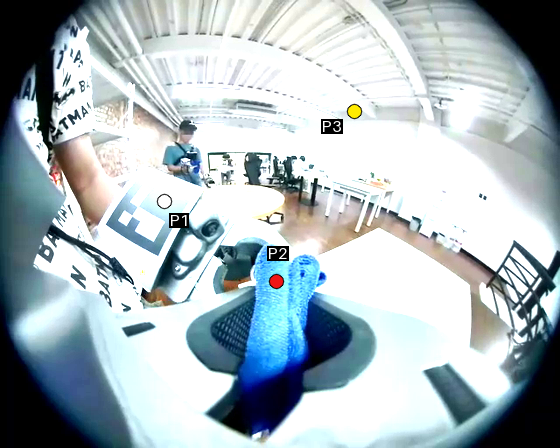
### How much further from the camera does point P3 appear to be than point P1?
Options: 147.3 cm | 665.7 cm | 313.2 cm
313.2 cm

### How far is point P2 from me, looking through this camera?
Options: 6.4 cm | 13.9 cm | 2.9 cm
6.4 cm

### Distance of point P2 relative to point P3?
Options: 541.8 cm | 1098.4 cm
541.8 cm

